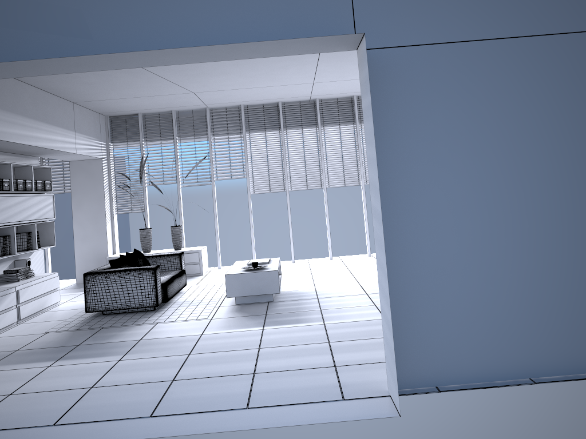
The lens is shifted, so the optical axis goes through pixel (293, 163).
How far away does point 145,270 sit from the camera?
6111mm

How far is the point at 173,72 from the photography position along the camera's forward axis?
267 inches

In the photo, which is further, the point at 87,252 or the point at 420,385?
the point at 87,252

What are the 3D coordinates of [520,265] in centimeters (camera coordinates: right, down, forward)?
(148, 66, 328)

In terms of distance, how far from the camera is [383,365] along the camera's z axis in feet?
12.1

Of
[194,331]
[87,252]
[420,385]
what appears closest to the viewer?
[420,385]

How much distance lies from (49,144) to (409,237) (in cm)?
584

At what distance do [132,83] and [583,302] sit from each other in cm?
608

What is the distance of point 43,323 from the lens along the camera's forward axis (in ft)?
19.9

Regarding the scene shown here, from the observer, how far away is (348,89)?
898 cm

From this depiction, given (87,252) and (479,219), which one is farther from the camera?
(87,252)

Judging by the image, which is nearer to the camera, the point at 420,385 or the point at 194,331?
the point at 420,385

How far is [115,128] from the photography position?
31.6ft

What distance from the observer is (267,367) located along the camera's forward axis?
386cm

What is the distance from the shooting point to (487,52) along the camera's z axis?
3354 millimetres

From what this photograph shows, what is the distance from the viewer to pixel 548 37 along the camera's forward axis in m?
3.36

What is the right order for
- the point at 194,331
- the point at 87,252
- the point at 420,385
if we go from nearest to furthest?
the point at 420,385
the point at 194,331
the point at 87,252

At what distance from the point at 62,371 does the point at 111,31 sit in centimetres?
281

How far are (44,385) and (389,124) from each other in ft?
10.7

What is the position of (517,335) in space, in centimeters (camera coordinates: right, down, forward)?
(145, 111, 325)

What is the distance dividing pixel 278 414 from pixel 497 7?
2.95m

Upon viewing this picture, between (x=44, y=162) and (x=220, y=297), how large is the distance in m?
5.08

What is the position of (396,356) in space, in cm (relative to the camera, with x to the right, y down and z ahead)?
(67, 124, 324)
